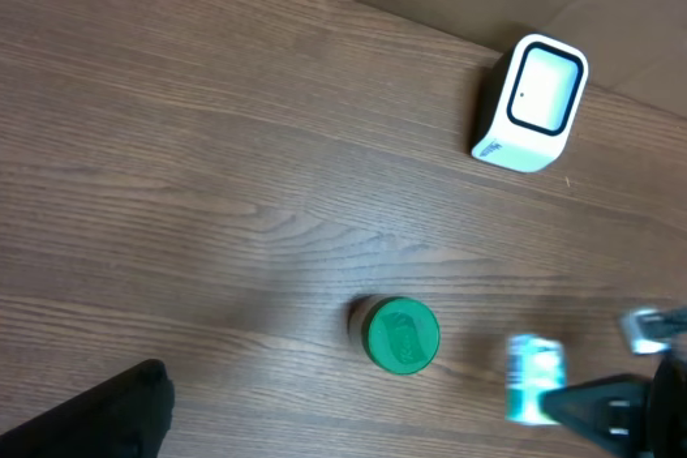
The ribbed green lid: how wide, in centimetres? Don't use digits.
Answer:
seven centimetres
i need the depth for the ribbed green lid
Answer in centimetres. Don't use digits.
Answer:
thirty-seven centimetres
